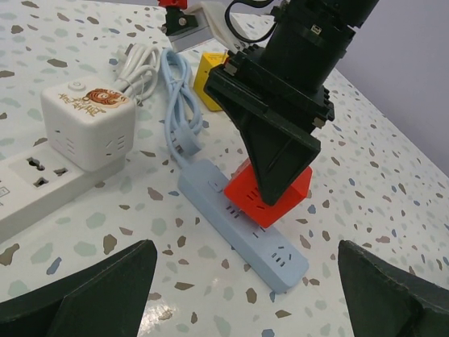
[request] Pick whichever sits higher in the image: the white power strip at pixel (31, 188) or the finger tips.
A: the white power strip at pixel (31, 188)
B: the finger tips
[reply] A: the white power strip at pixel (31, 188)
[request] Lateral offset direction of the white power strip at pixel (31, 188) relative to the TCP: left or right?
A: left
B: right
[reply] A: left
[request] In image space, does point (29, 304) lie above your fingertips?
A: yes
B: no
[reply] B: no
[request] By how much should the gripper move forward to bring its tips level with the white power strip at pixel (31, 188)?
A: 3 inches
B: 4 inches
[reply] B: 4 inches
